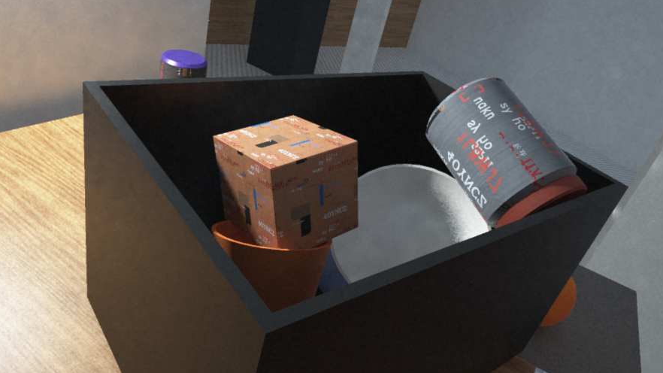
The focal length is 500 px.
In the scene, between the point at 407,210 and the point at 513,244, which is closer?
the point at 513,244

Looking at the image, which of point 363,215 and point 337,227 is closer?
point 337,227

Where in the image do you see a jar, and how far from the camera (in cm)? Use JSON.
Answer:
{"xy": [501, 153], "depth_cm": 41.6}

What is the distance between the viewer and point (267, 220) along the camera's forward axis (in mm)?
345

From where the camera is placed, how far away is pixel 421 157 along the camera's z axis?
614mm

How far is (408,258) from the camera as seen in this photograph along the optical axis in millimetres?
479

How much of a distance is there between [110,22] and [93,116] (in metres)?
0.51

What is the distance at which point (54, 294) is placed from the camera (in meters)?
0.47

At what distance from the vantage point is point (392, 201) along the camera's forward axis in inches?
19.93

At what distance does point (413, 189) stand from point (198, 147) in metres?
0.21

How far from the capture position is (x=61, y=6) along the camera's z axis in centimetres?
71.1

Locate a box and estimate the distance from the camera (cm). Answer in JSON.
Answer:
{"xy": [289, 183], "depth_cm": 33.2}

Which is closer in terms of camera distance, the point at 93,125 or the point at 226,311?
the point at 226,311

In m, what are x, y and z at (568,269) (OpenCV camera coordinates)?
(0.227, 0.079, 0.479)

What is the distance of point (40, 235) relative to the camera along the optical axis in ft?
1.74

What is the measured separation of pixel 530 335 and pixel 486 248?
0.28m

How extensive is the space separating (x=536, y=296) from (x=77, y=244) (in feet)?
1.53

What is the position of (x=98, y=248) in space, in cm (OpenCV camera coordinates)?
(-19.3, 5.1, 41.3)

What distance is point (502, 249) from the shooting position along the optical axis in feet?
1.09
